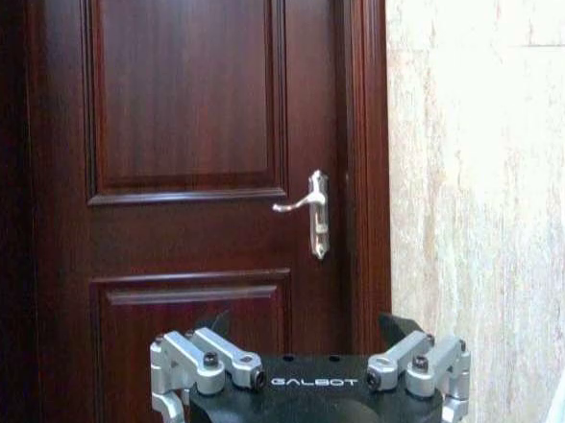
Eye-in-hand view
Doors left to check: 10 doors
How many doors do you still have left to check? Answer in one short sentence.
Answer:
I have 10 doors left to check.
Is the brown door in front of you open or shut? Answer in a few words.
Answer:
It looks shut.
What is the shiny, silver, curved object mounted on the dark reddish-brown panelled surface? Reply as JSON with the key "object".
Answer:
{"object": "door handle"}
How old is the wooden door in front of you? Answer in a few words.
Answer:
Can't tell from the photo.
In terms of distance to the camera, which is greater: pixel (215, 390) or pixel (263, 105)?
Answer:
pixel (263, 105)
